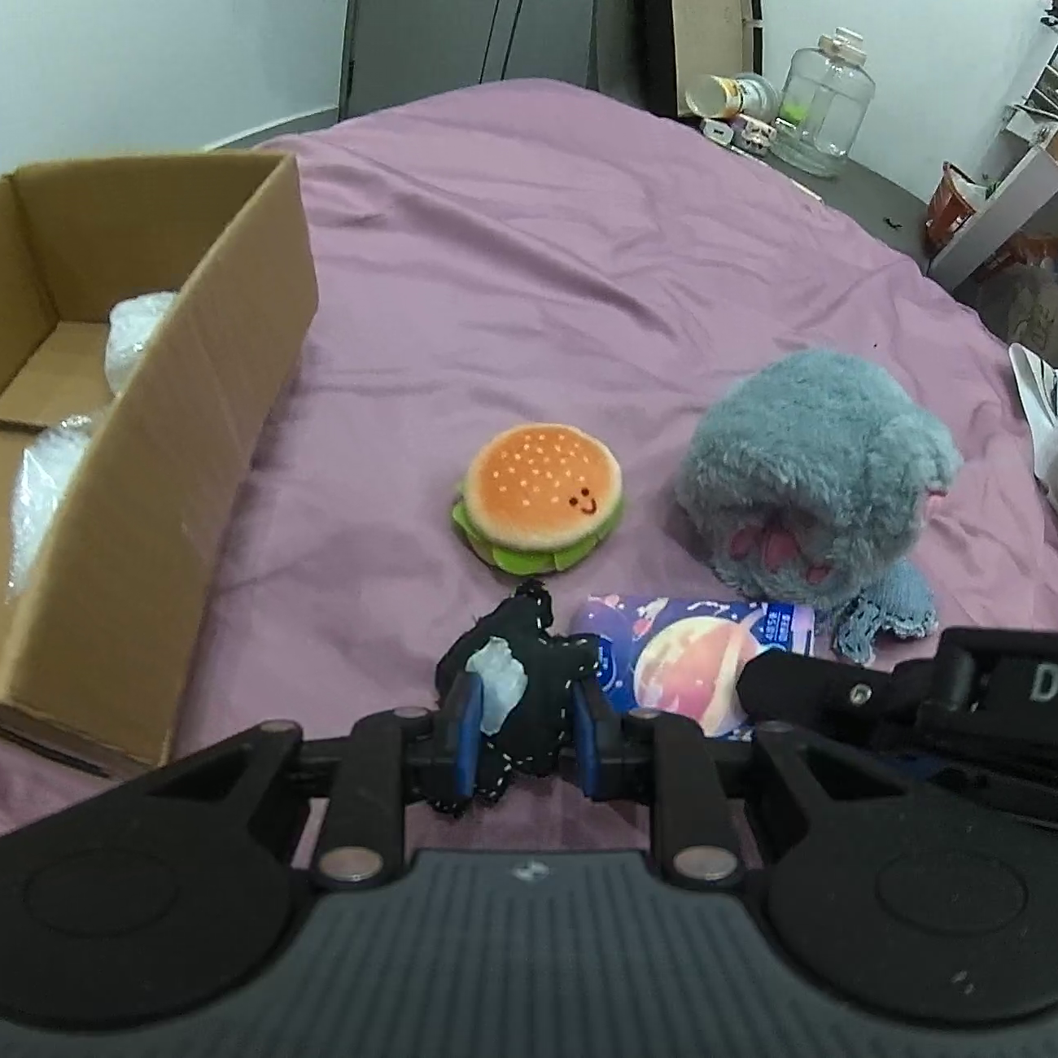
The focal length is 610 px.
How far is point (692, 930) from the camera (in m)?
0.05
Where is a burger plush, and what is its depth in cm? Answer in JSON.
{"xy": [540, 498], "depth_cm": 19.1}
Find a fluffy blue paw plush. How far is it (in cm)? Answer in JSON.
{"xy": [812, 480], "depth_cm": 16.2}
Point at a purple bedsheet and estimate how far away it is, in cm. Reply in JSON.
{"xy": [537, 244], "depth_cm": 29.4}
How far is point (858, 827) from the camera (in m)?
0.06
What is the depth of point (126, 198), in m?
0.17
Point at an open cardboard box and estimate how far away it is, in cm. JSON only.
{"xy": [129, 422], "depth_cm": 11.2}
